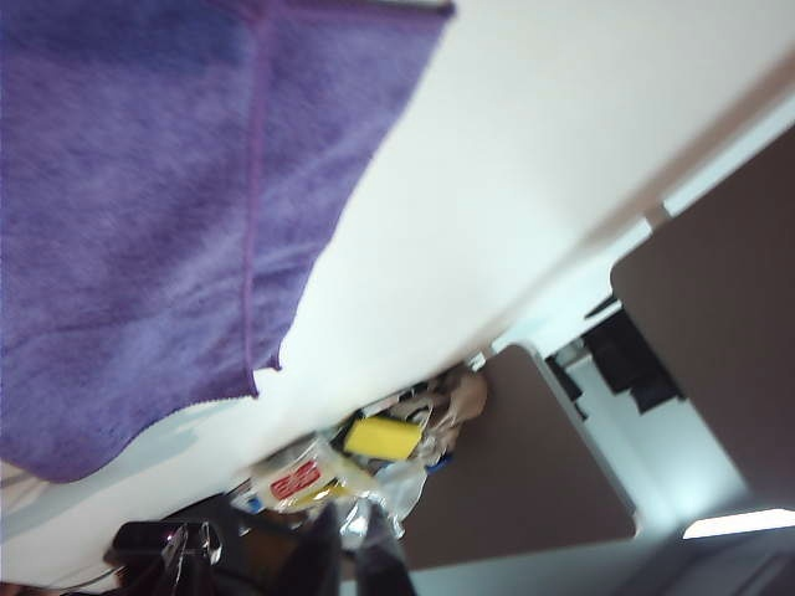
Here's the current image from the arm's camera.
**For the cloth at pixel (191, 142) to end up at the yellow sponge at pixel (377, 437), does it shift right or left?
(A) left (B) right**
B

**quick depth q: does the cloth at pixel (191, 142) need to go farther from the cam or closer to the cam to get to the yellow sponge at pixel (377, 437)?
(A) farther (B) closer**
A

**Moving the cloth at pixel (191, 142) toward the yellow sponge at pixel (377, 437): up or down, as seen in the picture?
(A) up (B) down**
B

